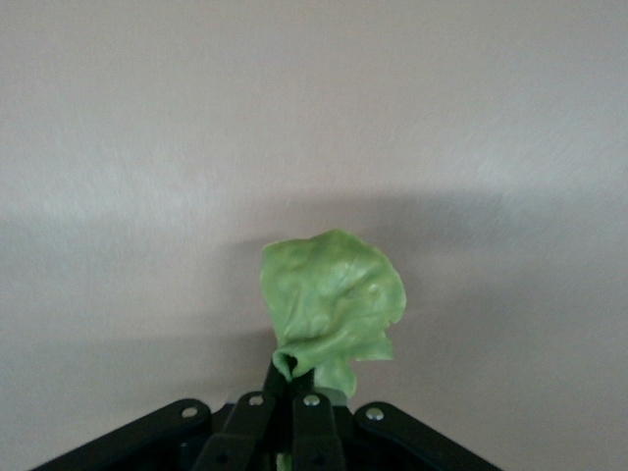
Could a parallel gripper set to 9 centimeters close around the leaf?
yes

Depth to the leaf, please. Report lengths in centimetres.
13.1 centimeters

